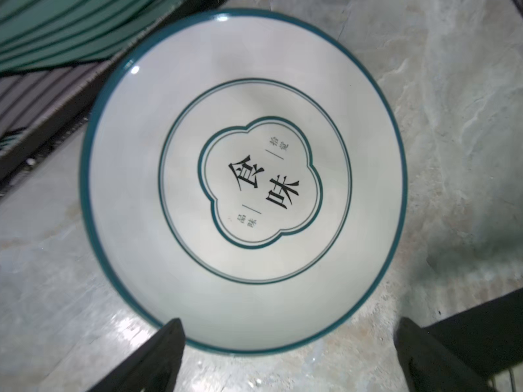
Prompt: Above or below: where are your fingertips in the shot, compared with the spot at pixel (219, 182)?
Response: In the shot, the fingertips are below the spot at pixel (219, 182).

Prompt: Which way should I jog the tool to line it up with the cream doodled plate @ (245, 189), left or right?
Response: Looks like left.

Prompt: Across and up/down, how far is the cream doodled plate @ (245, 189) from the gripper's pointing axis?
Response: Shift 3.0 centimeters to the left and 2.5 centimeters up.

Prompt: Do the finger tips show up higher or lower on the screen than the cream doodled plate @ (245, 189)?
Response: In the shot, the finger tips appear lower than the cream doodled plate @ (245, 189).

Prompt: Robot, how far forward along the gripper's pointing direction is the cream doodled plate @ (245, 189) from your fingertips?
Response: I'd say 8.1 centimeters.

